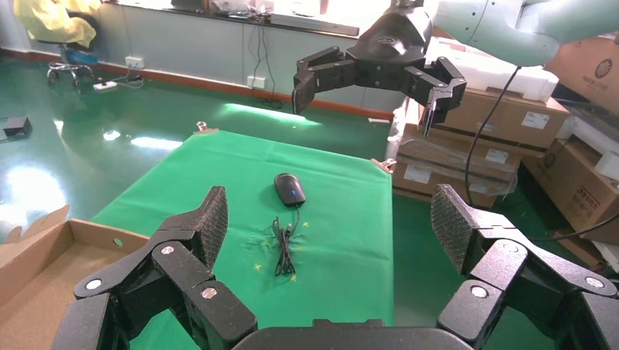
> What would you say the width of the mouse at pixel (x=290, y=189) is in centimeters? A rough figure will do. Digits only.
5
